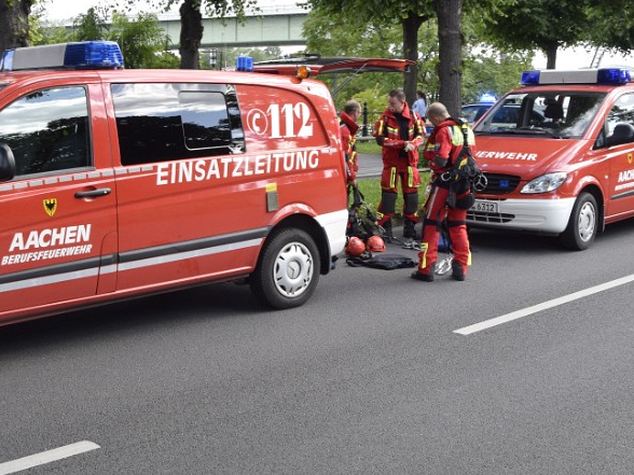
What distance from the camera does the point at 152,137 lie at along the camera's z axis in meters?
6.22

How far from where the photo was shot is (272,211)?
23.1 feet

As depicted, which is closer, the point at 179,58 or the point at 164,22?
the point at 179,58

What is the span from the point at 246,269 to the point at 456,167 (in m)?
2.52

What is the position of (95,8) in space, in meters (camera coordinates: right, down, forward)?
(-6.15, -6.39, 23.94)

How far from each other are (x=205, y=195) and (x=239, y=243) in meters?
0.54

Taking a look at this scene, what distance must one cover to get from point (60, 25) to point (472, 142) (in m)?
21.6

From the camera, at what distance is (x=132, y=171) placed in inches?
238

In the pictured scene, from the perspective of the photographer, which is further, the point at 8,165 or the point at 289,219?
the point at 289,219

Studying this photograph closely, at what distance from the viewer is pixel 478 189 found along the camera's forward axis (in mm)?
10033

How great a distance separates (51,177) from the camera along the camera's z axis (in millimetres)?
5647

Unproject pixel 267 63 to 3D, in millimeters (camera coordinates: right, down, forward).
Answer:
(-508, -1814, 9107)

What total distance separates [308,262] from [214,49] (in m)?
39.5

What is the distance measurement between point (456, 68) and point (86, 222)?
1022 centimetres

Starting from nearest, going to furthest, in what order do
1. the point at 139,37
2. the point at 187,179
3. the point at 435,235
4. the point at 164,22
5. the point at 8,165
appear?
the point at 8,165
the point at 187,179
the point at 435,235
the point at 139,37
the point at 164,22

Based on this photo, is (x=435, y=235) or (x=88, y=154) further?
(x=435, y=235)

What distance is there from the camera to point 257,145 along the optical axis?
272 inches

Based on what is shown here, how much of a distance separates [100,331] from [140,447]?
2.30 meters

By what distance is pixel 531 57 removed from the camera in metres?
37.3

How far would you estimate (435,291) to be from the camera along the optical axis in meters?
8.14

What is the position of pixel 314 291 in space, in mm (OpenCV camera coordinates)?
(-27, 468, 7774)

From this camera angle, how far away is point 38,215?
556cm

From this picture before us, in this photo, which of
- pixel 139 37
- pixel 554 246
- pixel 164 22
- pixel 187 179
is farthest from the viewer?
pixel 164 22
